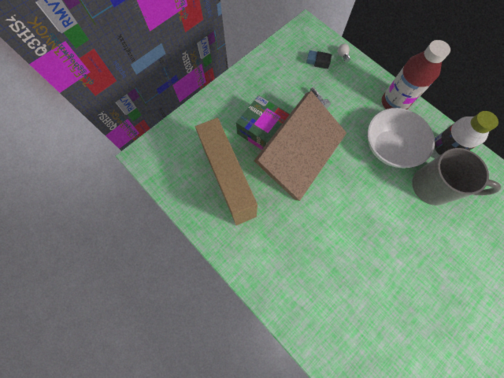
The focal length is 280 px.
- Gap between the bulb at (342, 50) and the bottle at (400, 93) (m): 0.09
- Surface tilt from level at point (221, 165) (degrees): 0
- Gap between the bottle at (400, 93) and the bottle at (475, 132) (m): 0.07
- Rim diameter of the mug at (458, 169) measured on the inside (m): 0.07
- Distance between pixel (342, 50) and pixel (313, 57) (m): 0.06
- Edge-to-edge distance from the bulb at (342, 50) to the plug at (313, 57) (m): 0.02
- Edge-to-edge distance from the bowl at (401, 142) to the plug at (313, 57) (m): 0.14
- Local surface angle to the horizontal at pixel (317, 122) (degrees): 30
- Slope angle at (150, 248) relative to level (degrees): 0
